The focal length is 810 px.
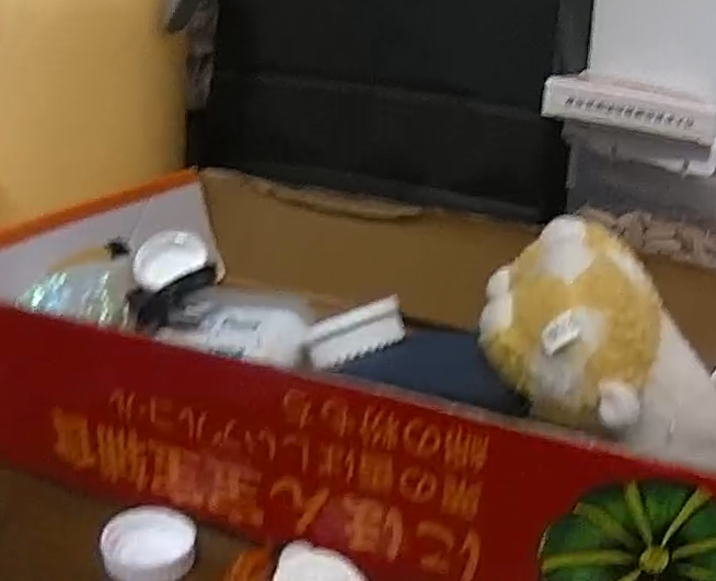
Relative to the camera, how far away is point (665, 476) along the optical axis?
0.188m

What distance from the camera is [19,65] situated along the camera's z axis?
462 mm

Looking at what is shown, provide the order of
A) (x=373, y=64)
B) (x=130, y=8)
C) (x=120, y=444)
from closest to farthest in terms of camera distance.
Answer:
(x=120, y=444), (x=130, y=8), (x=373, y=64)

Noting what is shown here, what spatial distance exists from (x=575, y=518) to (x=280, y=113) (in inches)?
16.89

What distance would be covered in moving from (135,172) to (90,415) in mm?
272

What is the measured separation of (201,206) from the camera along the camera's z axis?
0.485 meters

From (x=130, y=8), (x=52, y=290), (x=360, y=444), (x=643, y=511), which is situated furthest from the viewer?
(x=130, y=8)

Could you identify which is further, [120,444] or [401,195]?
[401,195]

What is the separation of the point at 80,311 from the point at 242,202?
0.172 metres

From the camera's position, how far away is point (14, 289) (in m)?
0.346

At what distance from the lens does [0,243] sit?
339 mm

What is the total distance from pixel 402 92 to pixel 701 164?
20.0 cm

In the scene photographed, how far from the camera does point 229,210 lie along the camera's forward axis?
483 mm

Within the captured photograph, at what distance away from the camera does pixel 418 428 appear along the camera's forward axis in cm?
21.2

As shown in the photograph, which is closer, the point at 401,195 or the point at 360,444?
the point at 360,444

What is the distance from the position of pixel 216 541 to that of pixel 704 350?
0.272 meters

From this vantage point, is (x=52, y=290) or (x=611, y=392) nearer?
(x=611, y=392)

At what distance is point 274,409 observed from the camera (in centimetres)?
22.9

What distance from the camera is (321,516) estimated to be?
0.772 ft

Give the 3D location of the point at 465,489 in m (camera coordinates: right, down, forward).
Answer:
(0.029, 0.053, 0.212)

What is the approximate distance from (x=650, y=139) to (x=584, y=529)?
0.297 meters

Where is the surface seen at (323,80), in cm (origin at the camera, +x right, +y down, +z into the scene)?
(-2.4, -14.7, 55.4)

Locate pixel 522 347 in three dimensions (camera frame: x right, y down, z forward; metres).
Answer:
(0.052, 0.017, 0.255)
